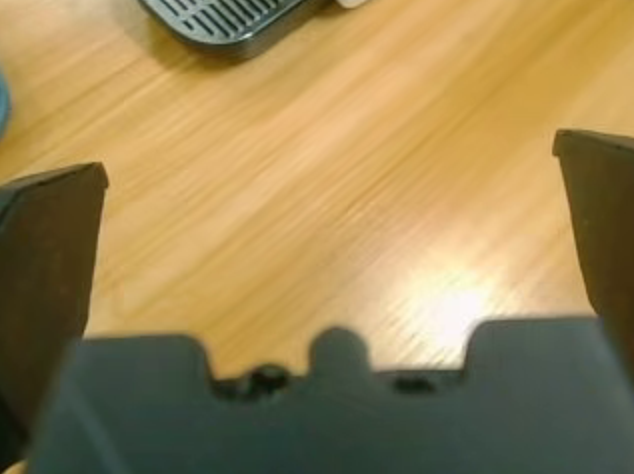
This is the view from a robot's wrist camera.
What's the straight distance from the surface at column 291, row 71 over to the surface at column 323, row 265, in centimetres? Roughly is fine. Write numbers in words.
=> twelve centimetres
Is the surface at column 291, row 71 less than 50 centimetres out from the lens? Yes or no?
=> yes
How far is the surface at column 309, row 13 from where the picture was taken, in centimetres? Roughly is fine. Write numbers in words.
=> thirty-four centimetres
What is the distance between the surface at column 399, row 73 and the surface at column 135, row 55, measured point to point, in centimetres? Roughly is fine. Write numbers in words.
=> fifteen centimetres
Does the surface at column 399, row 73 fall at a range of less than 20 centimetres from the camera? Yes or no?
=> no
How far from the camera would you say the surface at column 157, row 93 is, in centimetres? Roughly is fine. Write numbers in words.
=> thirty-two centimetres
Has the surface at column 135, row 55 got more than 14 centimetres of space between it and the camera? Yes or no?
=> yes
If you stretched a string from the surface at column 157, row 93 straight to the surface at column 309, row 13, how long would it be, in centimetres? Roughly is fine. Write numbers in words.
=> ten centimetres
